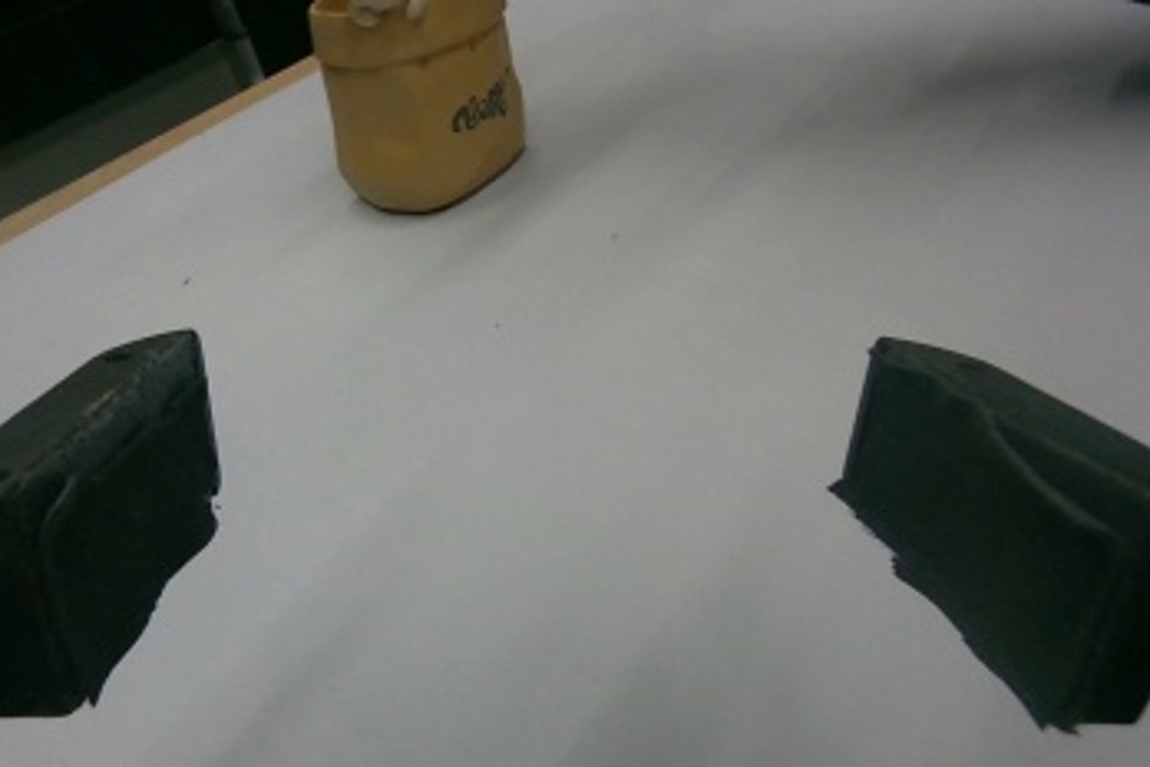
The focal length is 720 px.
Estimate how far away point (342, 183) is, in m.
0.340
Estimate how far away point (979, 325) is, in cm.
19.2
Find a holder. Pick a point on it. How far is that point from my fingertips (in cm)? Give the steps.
Where the fingertips would meet: at (544, 437), depth ≈ 11.2 cm
Holder: at (421, 107), depth ≈ 26.9 cm
Forward = object depth - fingertip depth = 26.9 - 11.2 = 15.7 cm
Right of the fingertips ≈ -3.1 cm
Down from the fingertips ≈ -11.5 cm
Distance = √(forward² + right² + down²) = √(15.7² + (-3.1)² + (-11.5)²) = 19.7 cm
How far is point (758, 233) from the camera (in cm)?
24.4
